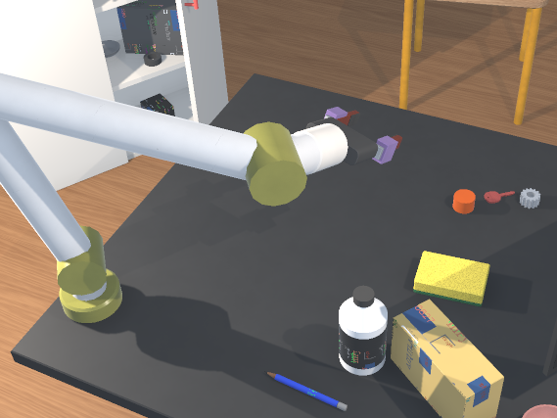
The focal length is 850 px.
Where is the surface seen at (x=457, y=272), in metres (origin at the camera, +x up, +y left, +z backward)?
(-0.102, -0.288, -1.369)

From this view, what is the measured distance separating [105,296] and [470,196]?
65.1 cm

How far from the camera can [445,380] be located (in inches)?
45.20

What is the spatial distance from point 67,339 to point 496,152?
85.9 cm

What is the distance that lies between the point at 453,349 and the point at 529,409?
0.136m

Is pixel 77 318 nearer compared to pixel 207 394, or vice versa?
pixel 207 394

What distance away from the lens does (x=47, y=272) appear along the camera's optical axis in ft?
7.950

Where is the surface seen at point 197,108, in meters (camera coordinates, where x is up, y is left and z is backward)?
(0.286, 0.230, -2.417)

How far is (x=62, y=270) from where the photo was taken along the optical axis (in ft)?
4.223

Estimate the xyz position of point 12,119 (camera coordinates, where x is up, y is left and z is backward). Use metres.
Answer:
(0.112, 0.335, -1.077)

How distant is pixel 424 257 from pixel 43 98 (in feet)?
2.179

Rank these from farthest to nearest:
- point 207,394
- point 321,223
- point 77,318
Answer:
point 321,223 → point 77,318 → point 207,394

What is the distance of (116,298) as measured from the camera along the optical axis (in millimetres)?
1374

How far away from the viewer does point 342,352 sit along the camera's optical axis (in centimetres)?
126.3

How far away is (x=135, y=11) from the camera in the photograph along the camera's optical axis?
2601 millimetres

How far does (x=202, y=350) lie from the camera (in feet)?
4.324

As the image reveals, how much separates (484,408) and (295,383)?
0.272 m

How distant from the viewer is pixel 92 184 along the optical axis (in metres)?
2.693

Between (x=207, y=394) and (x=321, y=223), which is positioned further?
(x=321, y=223)

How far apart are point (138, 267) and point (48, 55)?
3.766 feet

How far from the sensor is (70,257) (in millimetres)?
1290

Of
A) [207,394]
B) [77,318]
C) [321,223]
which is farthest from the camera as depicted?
[321,223]
